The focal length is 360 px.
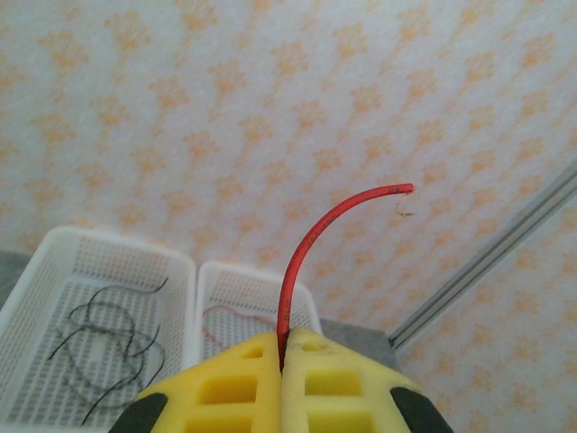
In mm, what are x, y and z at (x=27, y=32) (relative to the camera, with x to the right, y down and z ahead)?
(-335, -242, 459)

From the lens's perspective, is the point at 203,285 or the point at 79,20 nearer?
the point at 79,20

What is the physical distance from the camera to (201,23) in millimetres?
481

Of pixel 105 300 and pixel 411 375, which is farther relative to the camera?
pixel 411 375

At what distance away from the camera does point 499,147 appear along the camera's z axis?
67.4 cm

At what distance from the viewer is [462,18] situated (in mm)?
523

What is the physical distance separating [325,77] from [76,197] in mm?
470

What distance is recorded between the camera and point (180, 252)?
2.383 ft

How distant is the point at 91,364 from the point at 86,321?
8.3 centimetres

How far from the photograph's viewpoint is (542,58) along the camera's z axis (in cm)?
57.6

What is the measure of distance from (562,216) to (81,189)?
936 mm

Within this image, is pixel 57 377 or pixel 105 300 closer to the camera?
pixel 57 377

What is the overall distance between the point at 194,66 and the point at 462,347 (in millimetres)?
844

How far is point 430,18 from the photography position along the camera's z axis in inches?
20.35

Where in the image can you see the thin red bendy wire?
(297, 259)

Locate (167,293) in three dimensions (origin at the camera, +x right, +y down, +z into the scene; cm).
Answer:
(-24.0, 15.6, 72.5)

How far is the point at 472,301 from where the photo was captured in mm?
855

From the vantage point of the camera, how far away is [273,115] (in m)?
0.58
